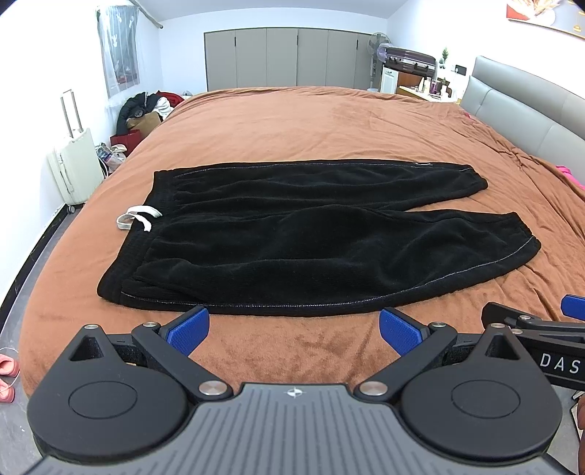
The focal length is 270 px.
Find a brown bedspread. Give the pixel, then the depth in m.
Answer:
(329, 121), 1.028 m

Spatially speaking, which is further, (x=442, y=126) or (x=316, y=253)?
(x=442, y=126)

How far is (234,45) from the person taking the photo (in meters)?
3.10

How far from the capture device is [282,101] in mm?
1260

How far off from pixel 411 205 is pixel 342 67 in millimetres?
3810

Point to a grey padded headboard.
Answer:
[529, 117]

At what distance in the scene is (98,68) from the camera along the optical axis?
1.66 m

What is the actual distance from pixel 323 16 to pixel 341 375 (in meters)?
4.28

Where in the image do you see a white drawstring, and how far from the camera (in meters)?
[145,223], 0.484 meters

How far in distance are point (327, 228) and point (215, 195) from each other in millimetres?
259

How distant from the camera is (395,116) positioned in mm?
1188

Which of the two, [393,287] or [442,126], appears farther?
[442,126]

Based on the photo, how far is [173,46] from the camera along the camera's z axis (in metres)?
2.97

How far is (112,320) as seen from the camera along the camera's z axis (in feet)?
1.10

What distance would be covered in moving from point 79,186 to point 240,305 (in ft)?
6.49

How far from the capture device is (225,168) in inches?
25.36

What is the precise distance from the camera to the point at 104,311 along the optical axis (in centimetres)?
34.6

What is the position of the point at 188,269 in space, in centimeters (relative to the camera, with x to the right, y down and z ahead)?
(-15.7, 3.8, 37.7)

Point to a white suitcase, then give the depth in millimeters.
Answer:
(74, 164), 1405 millimeters

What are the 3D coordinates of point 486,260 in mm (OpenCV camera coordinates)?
(384, 35, 447)

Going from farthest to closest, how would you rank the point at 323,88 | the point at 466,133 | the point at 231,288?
the point at 323,88 → the point at 466,133 → the point at 231,288
